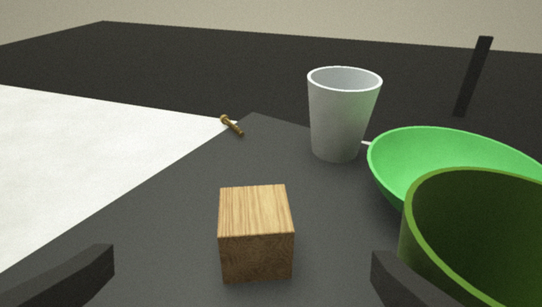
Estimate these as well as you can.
Give the distance from the end effector fingertips to the bolt. (in inches)
Answer:
around 11.4 inches
How far in the gripper's pointing direction does the block lie beyond the fingertips? (in inches)
Answer:
around 2.6 inches
Check whether the end effector's approach axis comes within 0.2 inches of the block. Reply YES or NO.
Answer:
NO
With respect to the gripper, is the cup at 340,110 located on the left or on the right?
Answer:
right
